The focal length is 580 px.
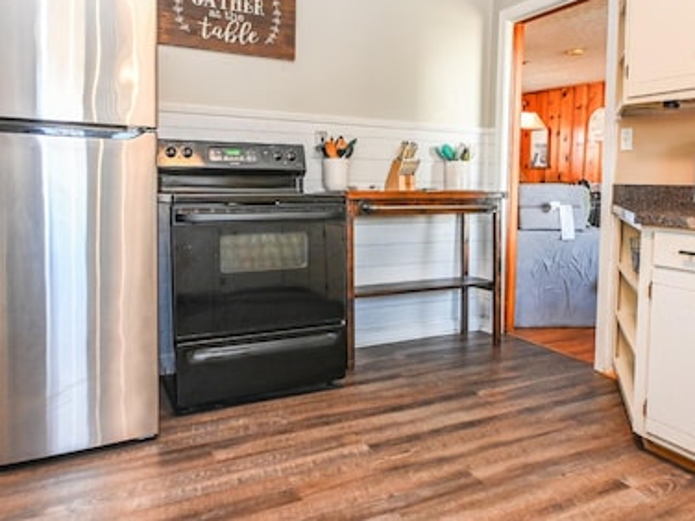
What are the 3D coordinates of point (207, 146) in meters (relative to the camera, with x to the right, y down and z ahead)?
(-0.62, -0.52, 2.69)

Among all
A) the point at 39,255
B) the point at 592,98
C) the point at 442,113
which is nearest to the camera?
the point at 39,255

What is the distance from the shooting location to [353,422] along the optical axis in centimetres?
243

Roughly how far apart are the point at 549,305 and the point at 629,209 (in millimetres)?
1596

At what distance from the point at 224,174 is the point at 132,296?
78 cm

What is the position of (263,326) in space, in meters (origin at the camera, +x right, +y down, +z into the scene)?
(-0.35, 0.28, 2.60)

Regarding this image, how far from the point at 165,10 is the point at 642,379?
2690 mm

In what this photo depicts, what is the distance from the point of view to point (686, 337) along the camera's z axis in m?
1.83

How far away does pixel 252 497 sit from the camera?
1895 millimetres

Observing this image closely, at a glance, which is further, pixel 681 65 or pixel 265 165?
pixel 265 165

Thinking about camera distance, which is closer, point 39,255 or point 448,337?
point 39,255

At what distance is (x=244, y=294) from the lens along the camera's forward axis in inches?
99.9

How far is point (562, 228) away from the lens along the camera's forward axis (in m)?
3.75

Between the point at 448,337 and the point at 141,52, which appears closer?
the point at 141,52

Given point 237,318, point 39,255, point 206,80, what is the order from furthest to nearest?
point 206,80, point 237,318, point 39,255

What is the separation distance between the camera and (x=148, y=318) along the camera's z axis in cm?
221

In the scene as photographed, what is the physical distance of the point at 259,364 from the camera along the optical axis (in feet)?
8.52

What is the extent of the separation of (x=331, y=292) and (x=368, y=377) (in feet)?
1.74

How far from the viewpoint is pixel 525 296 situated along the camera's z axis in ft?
12.5

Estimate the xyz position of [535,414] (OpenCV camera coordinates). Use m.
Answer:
(0.80, 0.65, 2.43)

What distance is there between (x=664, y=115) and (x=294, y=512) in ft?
7.54

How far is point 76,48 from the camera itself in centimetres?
198

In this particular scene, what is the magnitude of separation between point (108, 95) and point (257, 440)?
1.35 metres
